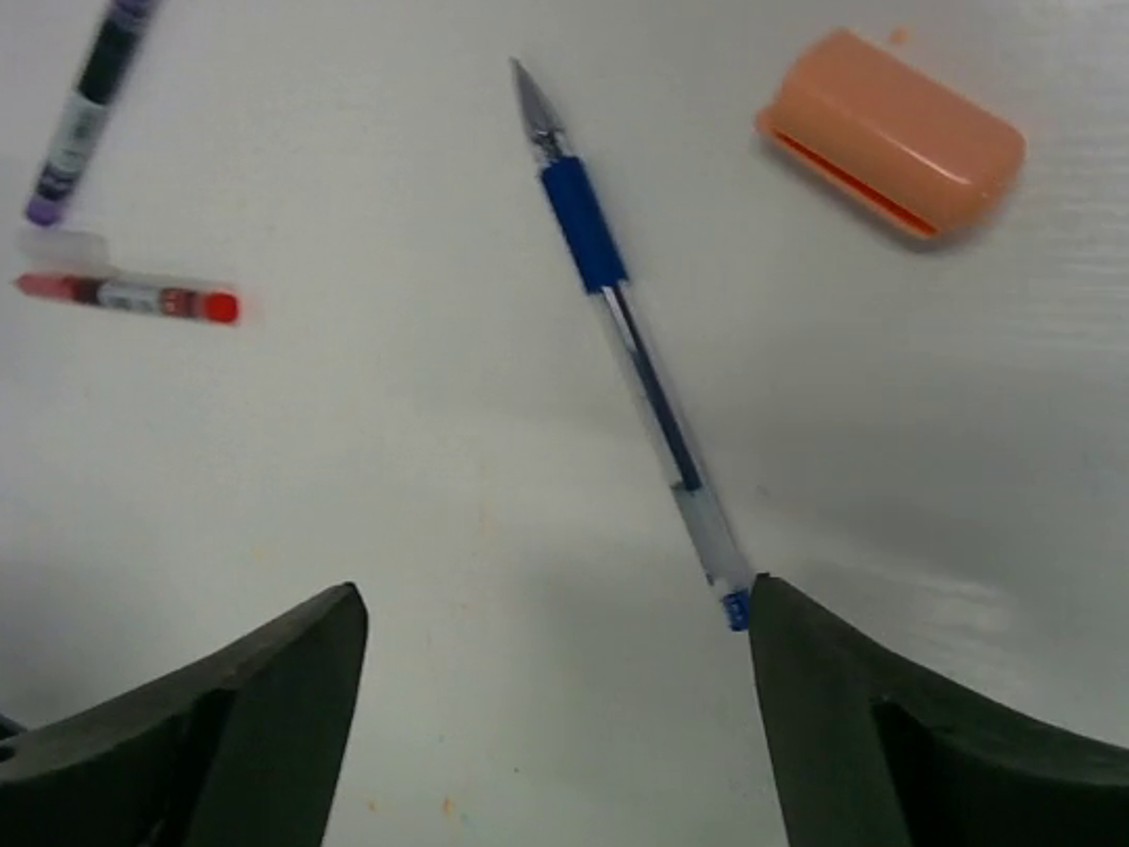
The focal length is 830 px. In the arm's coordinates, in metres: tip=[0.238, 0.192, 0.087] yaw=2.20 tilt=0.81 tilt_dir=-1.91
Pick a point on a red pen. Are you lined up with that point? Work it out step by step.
Red pen: pixel (118, 295)
Spot straight below the gripper: (684, 524)
Gap right in the image ≈ -0.201 m
Gap up in the image ≈ 0.056 m
Image right, in the arm's axes = (cos(yaw), sin(yaw)) = (cos(2.20), sin(2.20)) = (-0.589, 0.808)
Image up, in the arm's axes = (-sin(yaw), cos(yaw)) = (-0.808, -0.589)
Move = gap right × image right + gap up × image up = -0.201 × (-0.589, 0.808) + 0.056 × (-0.808, -0.589) = (0.073, -0.195) m
Goal = tip + move = (0.238, 0.192) + (0.073, -0.195) = (0.311, -0.003) m
Length of the move = √(0.073² + (-0.195)²) = 0.208 m
Lined up (within 0.02 m)? 0.208 ≥ 0.02, so no
